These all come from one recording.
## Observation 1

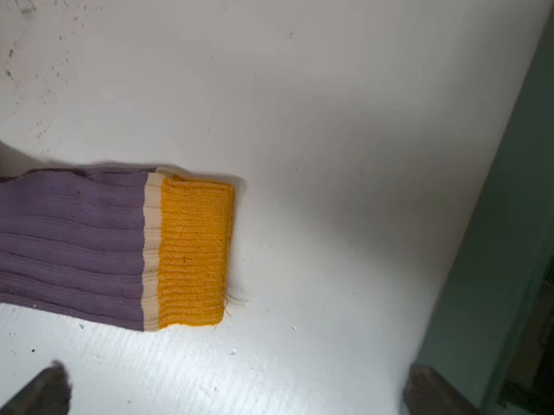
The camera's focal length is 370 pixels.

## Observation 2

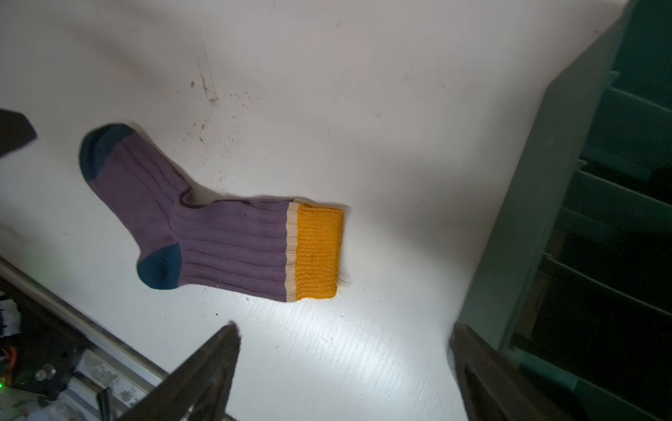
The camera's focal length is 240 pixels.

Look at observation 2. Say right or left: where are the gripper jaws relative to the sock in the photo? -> right
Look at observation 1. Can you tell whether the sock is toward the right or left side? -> left
